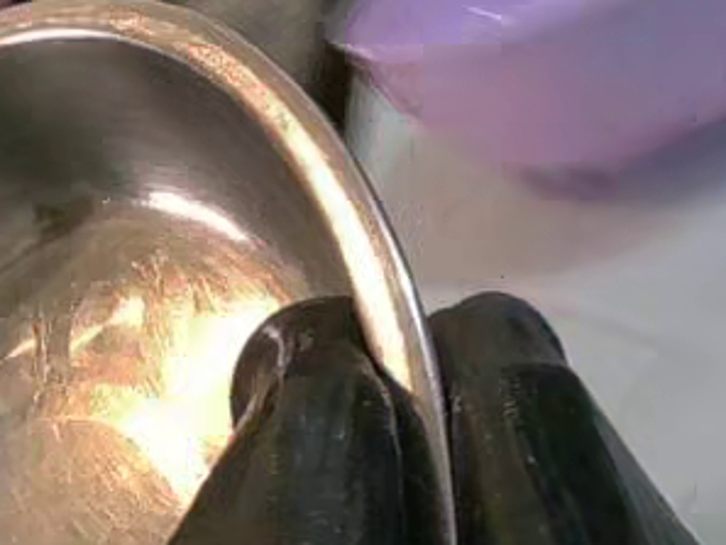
[request] please estimate depth for the point at (595, 470)
1. 7 cm
2. 3 cm
3. 5 cm
[reply] 1.
[request] Am I right that the steel plate near (1, 514) is closer to the camera than the point at (319, 206), or not?
1. No
2. Yes
[reply] 1.
[request] Range to the point at (350, 538), in centimeters?
[reply] 6 cm
[request] Who's farther from the camera here, the point at (719, 240) or the point at (165, 35)?
1. the point at (719, 240)
2. the point at (165, 35)
[reply] 1.
